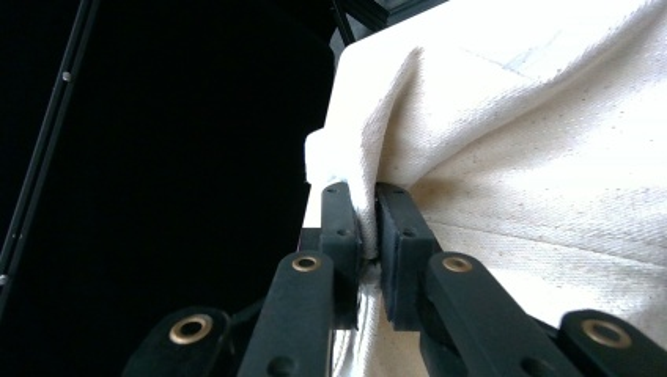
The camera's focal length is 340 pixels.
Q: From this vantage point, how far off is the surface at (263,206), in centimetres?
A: 124.0cm
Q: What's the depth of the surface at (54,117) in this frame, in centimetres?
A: 86.0cm
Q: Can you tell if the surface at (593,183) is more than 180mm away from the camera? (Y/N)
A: N
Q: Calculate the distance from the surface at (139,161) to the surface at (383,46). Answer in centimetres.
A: 79.1cm
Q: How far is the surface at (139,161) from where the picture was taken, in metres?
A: 0.984m
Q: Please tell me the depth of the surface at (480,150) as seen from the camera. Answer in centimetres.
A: 13.8cm
